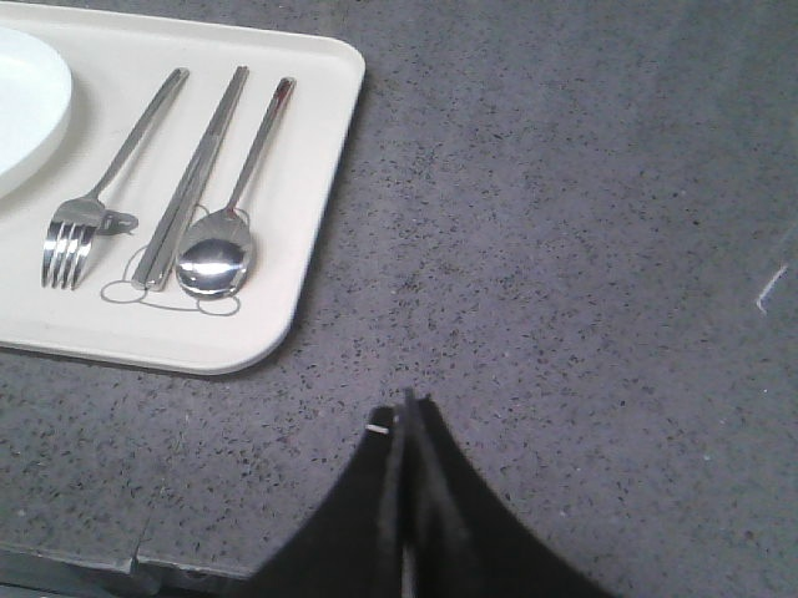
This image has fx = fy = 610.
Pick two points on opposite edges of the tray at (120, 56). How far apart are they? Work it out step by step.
Actual size ≈ 16.7 cm
Edge pixels: (30, 178), (322, 212)
Size in pixels = √((322 − 30)² + (212 − 178)²) = 294 px
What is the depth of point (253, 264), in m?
0.318
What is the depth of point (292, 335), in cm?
29.2
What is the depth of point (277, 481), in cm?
24.9
